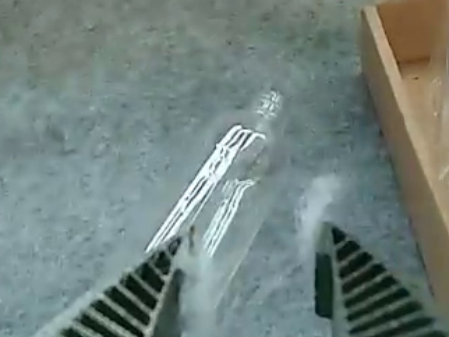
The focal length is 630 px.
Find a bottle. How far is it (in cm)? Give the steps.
Pixel: (227, 198)
Endpoints: (182, 181), (262, 221)
Apparent span = √((262 − 182)² + (221 − 181)²) = 89 px
Real span ≈ 4.1 cm
Distance from the camera = focal length × real span / apparent span = 630 × 4.1 / 89 = 29.0 cm
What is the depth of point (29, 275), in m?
0.263
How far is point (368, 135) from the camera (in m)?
0.290
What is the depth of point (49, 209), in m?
0.282
